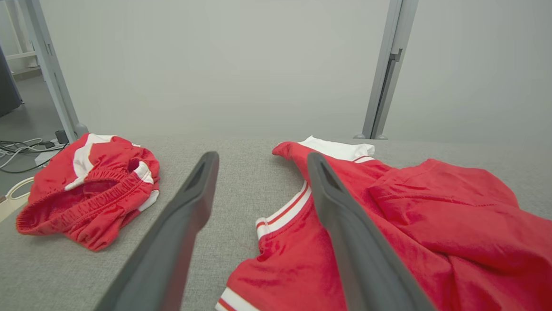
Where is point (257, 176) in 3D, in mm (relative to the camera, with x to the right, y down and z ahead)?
(-25, 29, 317)

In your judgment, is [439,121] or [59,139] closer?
[439,121]

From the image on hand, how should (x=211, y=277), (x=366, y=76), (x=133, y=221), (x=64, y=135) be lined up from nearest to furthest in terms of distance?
(x=211, y=277), (x=133, y=221), (x=366, y=76), (x=64, y=135)

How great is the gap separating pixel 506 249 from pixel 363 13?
1.913 feet

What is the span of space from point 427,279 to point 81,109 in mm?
968

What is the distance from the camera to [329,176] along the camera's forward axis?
0.09 m

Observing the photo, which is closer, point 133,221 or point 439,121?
point 133,221

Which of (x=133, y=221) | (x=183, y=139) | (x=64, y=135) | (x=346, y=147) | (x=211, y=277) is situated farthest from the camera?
(x=64, y=135)

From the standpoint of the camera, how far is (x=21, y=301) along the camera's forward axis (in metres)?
0.18

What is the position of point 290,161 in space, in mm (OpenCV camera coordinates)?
(22, 9, 354)

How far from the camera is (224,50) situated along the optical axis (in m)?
0.62

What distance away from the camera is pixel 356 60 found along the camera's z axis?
626 millimetres

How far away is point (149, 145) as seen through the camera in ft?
1.36

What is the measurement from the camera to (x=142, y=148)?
32.9 cm

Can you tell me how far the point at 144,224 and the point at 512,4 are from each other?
910mm

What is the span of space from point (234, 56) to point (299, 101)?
0.740 ft

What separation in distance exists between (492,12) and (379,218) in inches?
27.26

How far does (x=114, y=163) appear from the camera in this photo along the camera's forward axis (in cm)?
26.3

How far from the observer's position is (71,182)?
0.813 feet

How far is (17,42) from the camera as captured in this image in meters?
2.11

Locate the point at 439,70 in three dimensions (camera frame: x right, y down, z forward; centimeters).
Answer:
(45.1, -23.2, 62.9)

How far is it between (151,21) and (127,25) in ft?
0.24

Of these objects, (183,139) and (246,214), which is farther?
(183,139)
